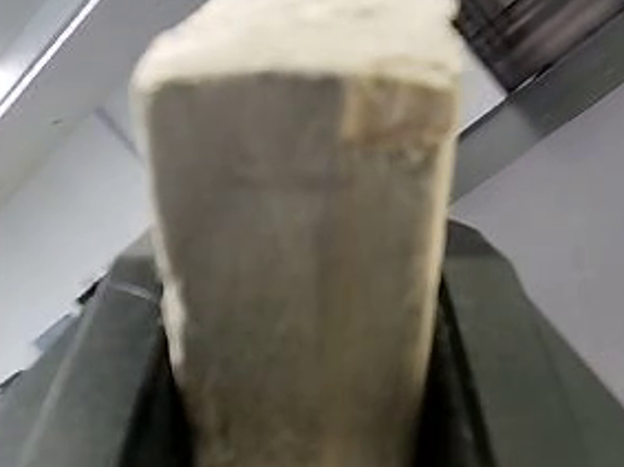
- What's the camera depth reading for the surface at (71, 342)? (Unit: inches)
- 2.6 inches
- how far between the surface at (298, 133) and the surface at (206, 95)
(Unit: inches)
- 0.3 inches
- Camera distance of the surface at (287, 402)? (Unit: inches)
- 2.6 inches
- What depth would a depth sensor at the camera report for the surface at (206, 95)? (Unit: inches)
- 2.1 inches
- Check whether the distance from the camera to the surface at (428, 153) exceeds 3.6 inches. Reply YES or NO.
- NO
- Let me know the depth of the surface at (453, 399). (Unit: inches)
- 2.5 inches
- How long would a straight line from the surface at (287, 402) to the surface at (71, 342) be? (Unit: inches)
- 0.9 inches
